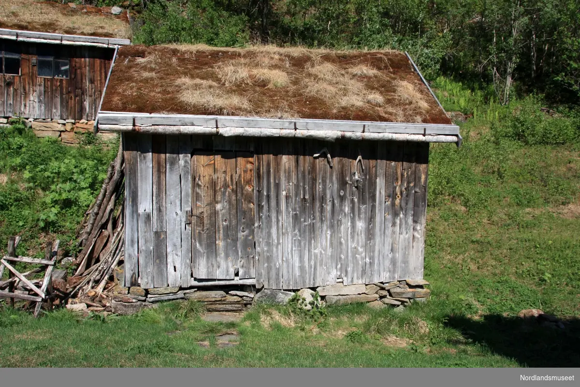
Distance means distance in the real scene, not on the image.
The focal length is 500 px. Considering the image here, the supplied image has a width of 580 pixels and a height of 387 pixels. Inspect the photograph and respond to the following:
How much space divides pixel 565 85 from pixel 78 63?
17.4m

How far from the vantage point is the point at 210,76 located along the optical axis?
9.21 meters

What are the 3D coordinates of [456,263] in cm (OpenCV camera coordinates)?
(363, 153, 1105)

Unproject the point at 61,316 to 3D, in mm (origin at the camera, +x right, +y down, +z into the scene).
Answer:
(-3497, 1876, 7727)

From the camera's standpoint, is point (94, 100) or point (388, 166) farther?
point (94, 100)

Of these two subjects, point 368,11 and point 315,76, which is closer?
point 315,76

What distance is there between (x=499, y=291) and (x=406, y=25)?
15277 millimetres

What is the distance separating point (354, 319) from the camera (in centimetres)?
825

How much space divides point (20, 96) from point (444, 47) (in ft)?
52.7

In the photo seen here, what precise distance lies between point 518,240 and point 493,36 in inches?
502

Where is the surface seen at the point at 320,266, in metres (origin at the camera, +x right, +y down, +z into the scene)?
(0.51, 1.23, 8.49)

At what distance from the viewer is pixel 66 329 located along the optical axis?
7.11 m

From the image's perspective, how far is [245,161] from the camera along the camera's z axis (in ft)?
26.7

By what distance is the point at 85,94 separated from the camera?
15.6 meters

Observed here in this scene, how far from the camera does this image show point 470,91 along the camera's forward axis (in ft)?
66.8

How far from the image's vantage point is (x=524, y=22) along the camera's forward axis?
776 inches

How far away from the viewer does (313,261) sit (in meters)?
8.45

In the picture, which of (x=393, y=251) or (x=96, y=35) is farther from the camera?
(x=96, y=35)

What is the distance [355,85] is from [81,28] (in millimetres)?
10275

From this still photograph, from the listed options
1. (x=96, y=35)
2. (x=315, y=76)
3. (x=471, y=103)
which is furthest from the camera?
(x=471, y=103)

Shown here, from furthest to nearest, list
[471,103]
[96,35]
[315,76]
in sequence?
1. [471,103]
2. [96,35]
3. [315,76]

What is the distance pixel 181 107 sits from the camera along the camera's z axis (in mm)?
7797

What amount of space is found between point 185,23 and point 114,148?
666cm
